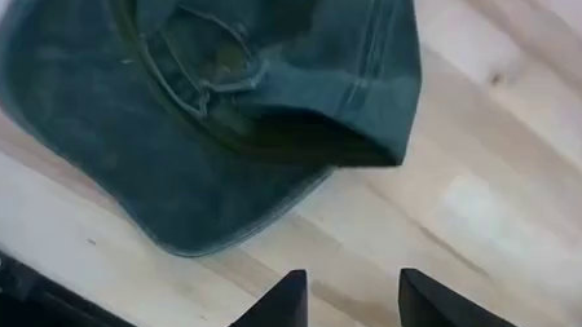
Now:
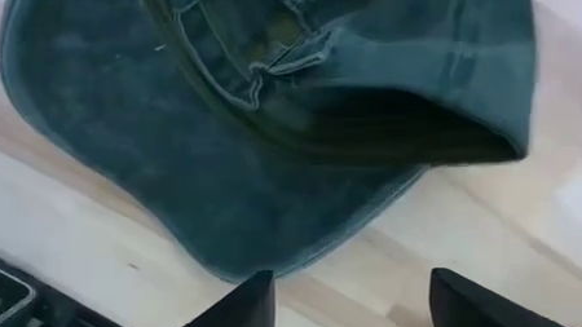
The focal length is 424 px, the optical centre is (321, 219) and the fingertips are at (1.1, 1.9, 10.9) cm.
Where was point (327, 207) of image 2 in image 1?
[258, 196]
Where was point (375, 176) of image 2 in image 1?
[296, 172]
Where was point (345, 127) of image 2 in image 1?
[272, 133]
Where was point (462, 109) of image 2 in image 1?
[356, 127]
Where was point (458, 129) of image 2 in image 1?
[354, 141]
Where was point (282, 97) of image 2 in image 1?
[227, 108]
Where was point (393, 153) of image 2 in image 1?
[310, 155]
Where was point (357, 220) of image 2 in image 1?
[281, 206]
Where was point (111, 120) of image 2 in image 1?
[81, 117]
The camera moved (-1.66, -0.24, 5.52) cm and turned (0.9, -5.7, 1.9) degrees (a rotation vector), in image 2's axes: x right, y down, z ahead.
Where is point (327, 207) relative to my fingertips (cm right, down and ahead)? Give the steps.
Match in image 1: (258, 196)
Lens distortion: small
With the camera's turn undone = (258, 196) rotated by (-0.9, 5.7, -1.9) degrees = (300, 204)
Parallax in x = 300 - 327 = -27 px
Pixels from centre = 300 - 321 = -21 px
Depth = (focal length · move right - pixels from centre · move ahead) / parallax = (424 · (-1.66) - (-21) · 5.52) / (-27) = (-703.84 - (-115.92)) / (-27) = -587.92 / (-27) = 21.8 cm
Right of the camera = (x - centre x) · depth / focal length = (327 - 321) · 21.8 / 424 = 0.3 cm
Down from the camera = (y - centre y) · depth / focal length = (207 - 219) · 21.8 / 424 = -0.6 cm
Offset = (right, down, depth) - fingertips = (0.3, -0.6, 21.8) - (1.1, 1.9, 10.9) = (-0.8, -2.5, 10.9) cm
Would the fingertips close on that exact spot? no
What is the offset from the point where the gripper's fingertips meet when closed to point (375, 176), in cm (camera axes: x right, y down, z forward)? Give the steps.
Match in image 1: (296, 172)
Lens distortion: small
With the camera's turn undone = (296, 172) rotated by (-0.9, 5.7, -1.9) degrees = (337, 179)
Parallax in x = 337 - 375 = -38 px
Pixels from centre = 337 - 321 = 16 px
Depth = (focal length · move right - pixels from centre · move ahead) / parallax = (424 · (-1.66) - 16 · 5.52) / (-38) = (-703.84 - 88.32) / (-38) = -792.16 / (-38) = 20.8 cm
Right of the camera = (x - centre x) · depth / focal length = (375 - 321) · 20.8 / 424 = 2.6 cm
Down from the camera = (y - centre y) · depth / focal length = (176 - 219) · 20.8 / 424 = -2.1 cm
Offset = (right, down, depth) - fingertips = (2.6, -2.1, 20.8) - (1.1, 1.9, 10.9) = (1.5, -4.0, 9.9) cm
Would the fingertips close on that exact spot? no
